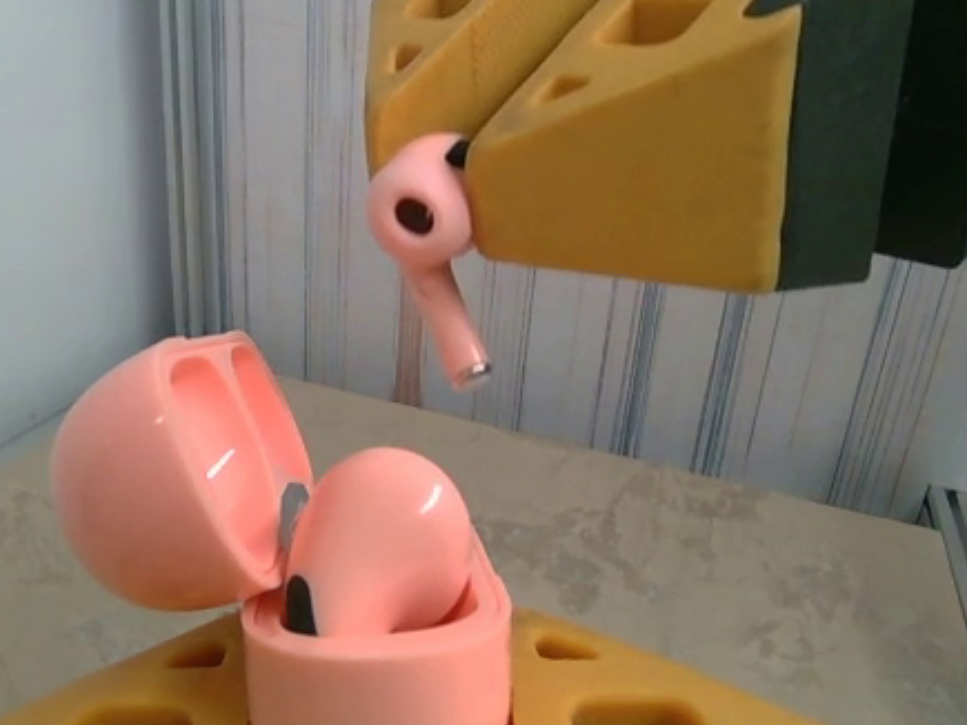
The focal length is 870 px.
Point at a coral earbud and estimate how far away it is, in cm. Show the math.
Location: (376, 563)
Edge pixels: (292, 541), (472, 541)
Apparent size = 472 - 292 = 180 px
Physical size ~ 1.5 cm
Depth = focal length * physical size / apparent size = 870 * 1.5 / 180 = 7.2 cm
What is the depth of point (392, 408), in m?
0.82
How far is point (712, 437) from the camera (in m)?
0.79
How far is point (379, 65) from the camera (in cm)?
12.1
